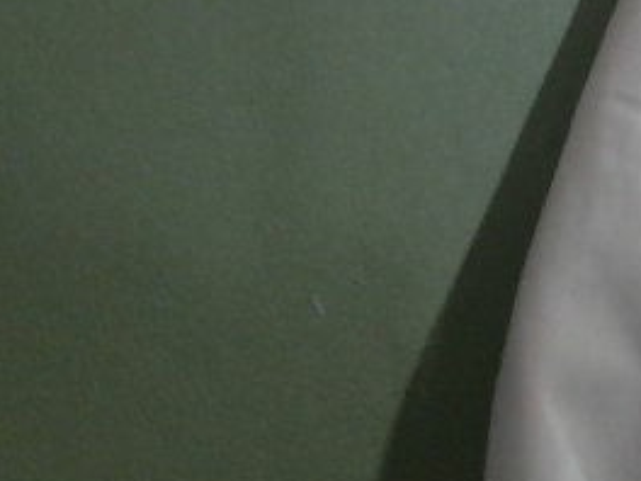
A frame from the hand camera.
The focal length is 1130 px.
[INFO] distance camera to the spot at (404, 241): 170 millimetres
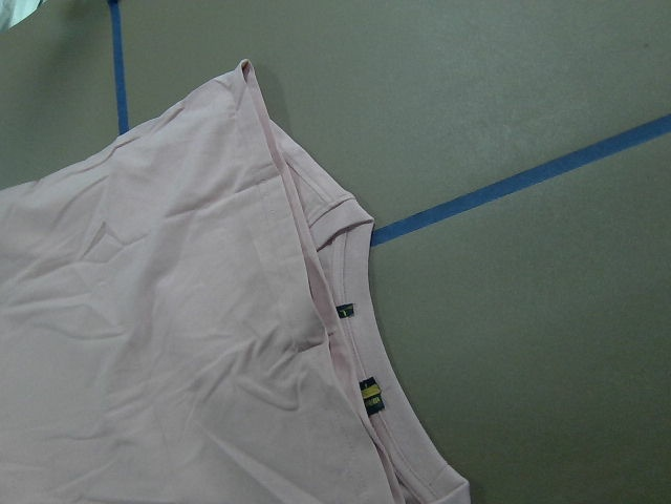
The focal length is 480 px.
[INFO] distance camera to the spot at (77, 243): 385 millimetres
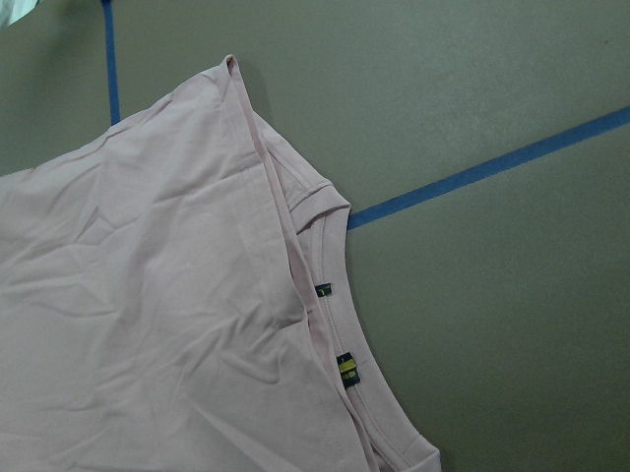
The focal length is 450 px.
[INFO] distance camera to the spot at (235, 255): 321 millimetres
